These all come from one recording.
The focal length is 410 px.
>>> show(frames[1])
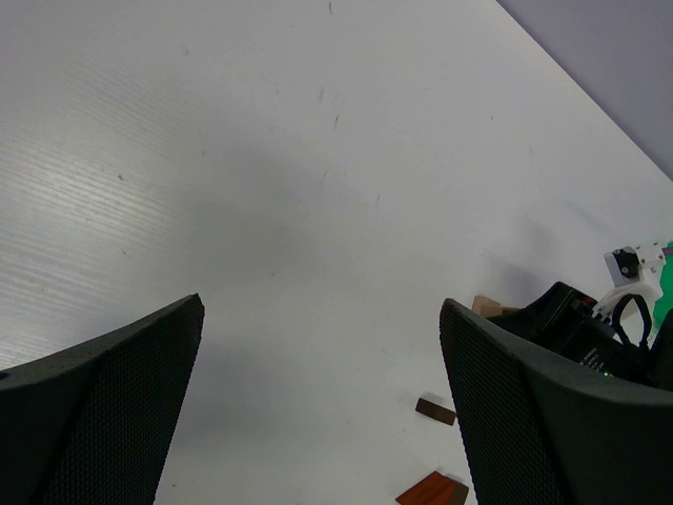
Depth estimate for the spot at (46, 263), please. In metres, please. 0.279
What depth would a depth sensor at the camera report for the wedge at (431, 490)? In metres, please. 0.431
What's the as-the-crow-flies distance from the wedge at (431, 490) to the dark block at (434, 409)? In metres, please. 0.082
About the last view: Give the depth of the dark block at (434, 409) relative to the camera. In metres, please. 0.446
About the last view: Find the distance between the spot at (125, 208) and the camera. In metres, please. 0.303
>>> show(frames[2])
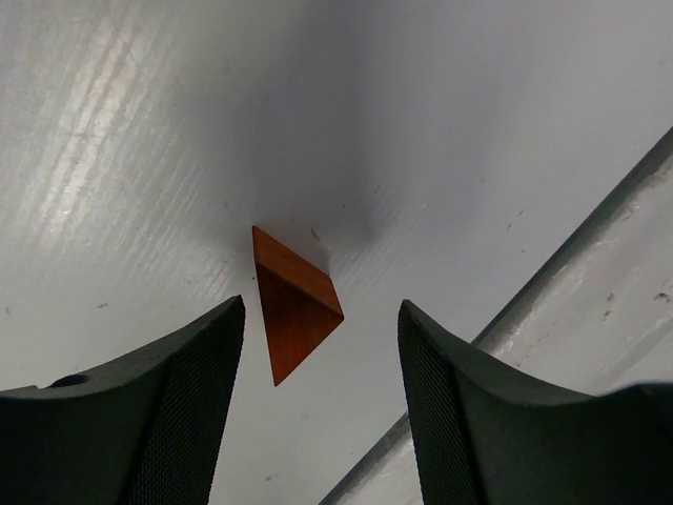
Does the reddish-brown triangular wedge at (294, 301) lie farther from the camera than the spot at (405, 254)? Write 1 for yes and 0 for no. 0
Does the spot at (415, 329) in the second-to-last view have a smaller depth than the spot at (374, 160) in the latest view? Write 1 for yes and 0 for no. 0
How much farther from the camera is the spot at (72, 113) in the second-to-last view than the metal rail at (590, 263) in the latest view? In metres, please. 0.087
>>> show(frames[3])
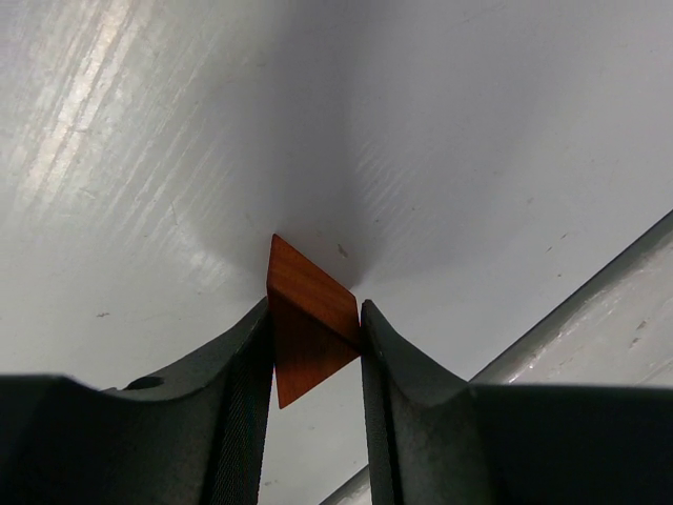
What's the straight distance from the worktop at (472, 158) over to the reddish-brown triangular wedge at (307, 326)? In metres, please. 0.078
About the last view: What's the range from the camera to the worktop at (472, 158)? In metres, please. 0.138
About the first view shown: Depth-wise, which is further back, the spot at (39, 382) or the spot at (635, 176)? spot at (635, 176)
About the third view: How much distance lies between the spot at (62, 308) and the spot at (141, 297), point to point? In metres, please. 0.027
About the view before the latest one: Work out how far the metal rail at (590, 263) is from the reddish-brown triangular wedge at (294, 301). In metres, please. 0.150
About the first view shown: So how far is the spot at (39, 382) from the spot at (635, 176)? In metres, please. 0.834
